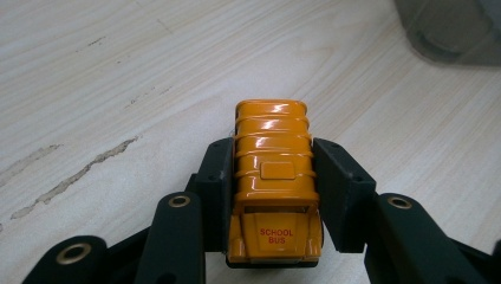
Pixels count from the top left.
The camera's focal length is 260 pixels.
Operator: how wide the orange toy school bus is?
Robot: 0.03 m
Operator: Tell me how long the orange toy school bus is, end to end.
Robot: 0.07 m
